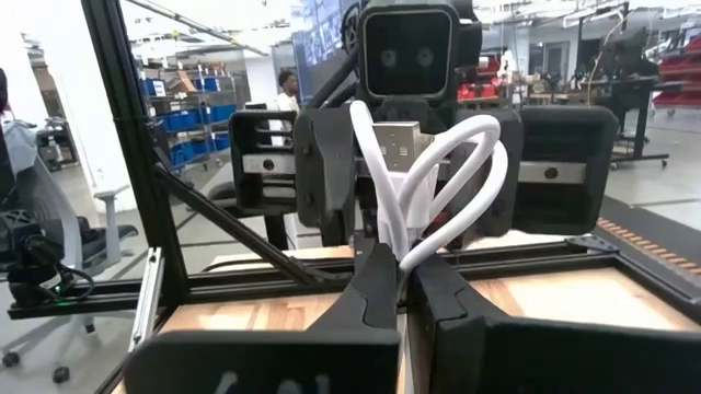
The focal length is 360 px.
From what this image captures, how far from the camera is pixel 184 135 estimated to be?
489.9cm

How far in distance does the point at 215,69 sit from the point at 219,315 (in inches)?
194.60

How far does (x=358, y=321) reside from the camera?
61mm

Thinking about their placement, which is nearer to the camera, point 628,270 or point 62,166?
point 628,270

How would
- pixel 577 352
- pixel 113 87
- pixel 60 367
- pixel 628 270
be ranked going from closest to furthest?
pixel 577 352, pixel 113 87, pixel 628 270, pixel 60 367

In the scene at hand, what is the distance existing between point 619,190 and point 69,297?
415.6 centimetres

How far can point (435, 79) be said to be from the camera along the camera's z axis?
0.18 m

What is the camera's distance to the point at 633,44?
4.13 metres

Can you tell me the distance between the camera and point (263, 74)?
4.92 metres

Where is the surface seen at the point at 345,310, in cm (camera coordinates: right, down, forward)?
(-0.2, 2.1, 6.5)

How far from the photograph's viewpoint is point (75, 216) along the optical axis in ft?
5.36

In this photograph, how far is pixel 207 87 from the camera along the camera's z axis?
15.776 feet

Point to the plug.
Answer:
(400, 148)

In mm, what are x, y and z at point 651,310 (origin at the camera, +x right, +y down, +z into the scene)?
(401, 153, 472)

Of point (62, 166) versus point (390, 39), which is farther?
point (62, 166)

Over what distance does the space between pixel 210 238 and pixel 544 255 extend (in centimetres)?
306.1

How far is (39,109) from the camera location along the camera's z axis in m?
3.68

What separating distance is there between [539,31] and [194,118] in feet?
15.58
